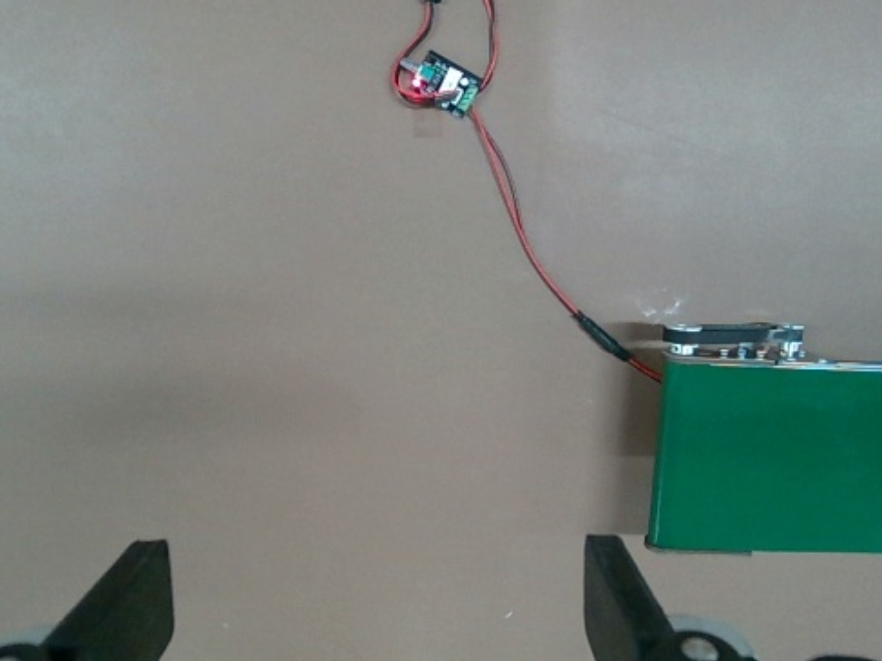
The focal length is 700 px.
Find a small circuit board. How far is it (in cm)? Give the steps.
Location: (439, 76)
Opposite edges: (419, 68), (473, 101)
Size in pixels = √((473 − 419)² + (101 − 68)²) = 63 px
Real size ≈ 4.9 cm
Depth = focal length × real size ÷ size in pixels = 700 × 4.9 ÷ 63 = 54.4 cm
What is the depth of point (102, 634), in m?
0.117
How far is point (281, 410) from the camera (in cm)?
59.3
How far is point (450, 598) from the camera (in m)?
0.620
